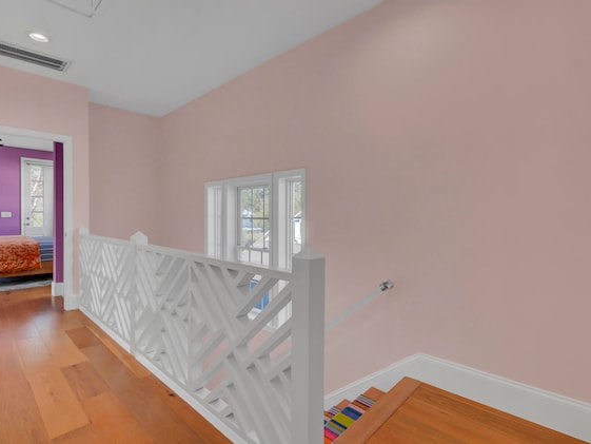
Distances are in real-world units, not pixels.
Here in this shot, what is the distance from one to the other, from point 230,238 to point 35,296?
2867mm

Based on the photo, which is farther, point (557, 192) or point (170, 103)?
point (170, 103)

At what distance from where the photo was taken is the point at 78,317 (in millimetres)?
3439

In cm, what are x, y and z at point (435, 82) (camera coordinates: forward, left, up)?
(195, -91, 90)

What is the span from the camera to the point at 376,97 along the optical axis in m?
2.26

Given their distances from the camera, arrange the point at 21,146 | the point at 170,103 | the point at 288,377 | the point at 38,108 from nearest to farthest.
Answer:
the point at 288,377, the point at 38,108, the point at 170,103, the point at 21,146

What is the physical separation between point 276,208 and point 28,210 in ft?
22.8

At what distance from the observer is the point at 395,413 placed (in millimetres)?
1686

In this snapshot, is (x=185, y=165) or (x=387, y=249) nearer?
(x=387, y=249)

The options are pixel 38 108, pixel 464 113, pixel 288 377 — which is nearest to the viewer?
pixel 288 377

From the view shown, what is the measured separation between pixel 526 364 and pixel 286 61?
2.99 metres

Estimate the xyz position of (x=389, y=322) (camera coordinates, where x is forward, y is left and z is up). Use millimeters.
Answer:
(2149, -667, -707)

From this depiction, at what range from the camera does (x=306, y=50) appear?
2785 millimetres

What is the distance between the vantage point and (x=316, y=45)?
8.84 ft

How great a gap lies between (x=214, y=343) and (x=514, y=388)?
165cm

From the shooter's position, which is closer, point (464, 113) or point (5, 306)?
point (464, 113)

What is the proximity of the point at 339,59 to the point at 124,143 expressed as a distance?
353cm

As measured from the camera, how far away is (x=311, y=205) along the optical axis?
271cm

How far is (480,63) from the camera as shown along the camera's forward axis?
1.77 meters

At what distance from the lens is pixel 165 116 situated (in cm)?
480

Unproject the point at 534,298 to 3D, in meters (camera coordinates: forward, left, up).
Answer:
(1.59, -1.27, -0.41)

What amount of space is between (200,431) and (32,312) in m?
3.16

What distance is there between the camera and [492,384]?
5.55ft
